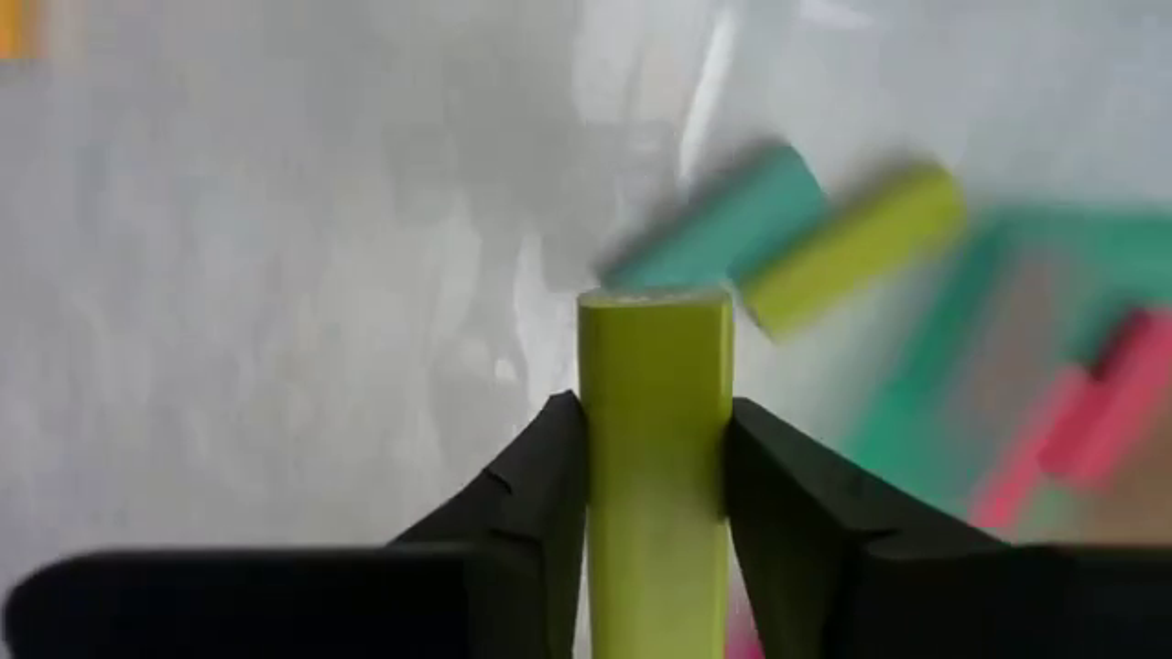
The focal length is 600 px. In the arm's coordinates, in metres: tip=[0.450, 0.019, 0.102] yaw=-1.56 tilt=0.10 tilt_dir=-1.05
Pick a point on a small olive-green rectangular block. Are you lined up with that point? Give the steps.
Small olive-green rectangular block: at (654, 456)
Spot straight below the gripper: (639, 432)
Error right in the picture ≈ 0.000 m
Error up in the picture ≈ 0.003 m
Picture right, in the arm's axes = (cos(yaw), sin(yaw)) = (cos(-1.56), sin(-1.56)) = (0.011, -1.000)
Picture up, in the arm's axes = (-sin(yaw), cos(yaw)) = (1.000, 0.011)
Move = error right · picture right + error up · picture up = 0.000 · (0.011, -1.000) + 0.003 · (1.000, 0.011) = (0.003, 0.000) m
Target = tip + move = (0.450, 0.019) + (0.003, 0.000) = (0.453, 0.019) m
Length of the move = √(0.003² + 0.000²) = 0.003 m
Lined up (within 0.02 m)? 0.003 < 0.02, so yes
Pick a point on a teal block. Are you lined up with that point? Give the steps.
Teal block: at (722, 216)
Spot straight below the gripper: (639, 432)
Error right in the picture ≈ 0.043 m
Error up in the picture ≈ 0.027 m
Picture right, in the arm's axes = (cos(yaw), sin(yaw)) = (cos(-1.56), sin(-1.56)) = (0.011, -1.000)
Picture up, in the arm's axes = (-sin(yaw), cos(yaw)) = (1.000, 0.011)
Move = error right · picture right + error up · picture up = 0.043 · (0.011, -1.000) + 0.027 · (1.000, 0.011) = (0.027, -0.043) m
Target = tip + move = (0.450, 0.019) + (0.027, -0.043) = (0.477, -0.024) m
Length of the move = √(0.027² + (-0.043)²) = 0.051 m
Lined up (within 0.02 m)? 0.051 ≥ 0.02, so no
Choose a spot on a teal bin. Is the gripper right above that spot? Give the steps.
Teal bin: at (1044, 330)
Spot straight below the gripper: (639, 432)
Error right in the picture ≈ 0.181 m
Error up in the picture ≈ -0.020 m (measured in the arm's xy plane; from this camera angle, the point appears above the landing spot)
Picture right, in the arm's axes = (cos(yaw), sin(yaw)) = (cos(-1.56), sin(-1.56)) = (0.011, -1.000)
Picture up, in the arm's axes = (-sin(yaw), cos(yaw)) = (1.000, 0.011)
Move = error right · picture right + error up · picture up = 0.181 · (0.011, -1.000) + (-0.020) · (1.000, 0.011) = (-0.018, -0.181) m
Target = tip + move = (0.450, 0.019) + (-0.018, -0.181) = (0.432, -0.162) m
Length of the move = √((-0.018)² + (-0.181)²) = 0.182 m
Lined up (within 0.02 m)? 0.182 ≥ 0.02, so no
